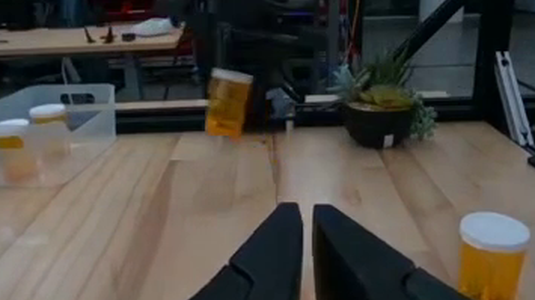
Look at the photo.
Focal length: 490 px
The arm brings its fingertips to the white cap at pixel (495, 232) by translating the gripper 14.6cm right, 11.7cm down and 20.0cm forward.
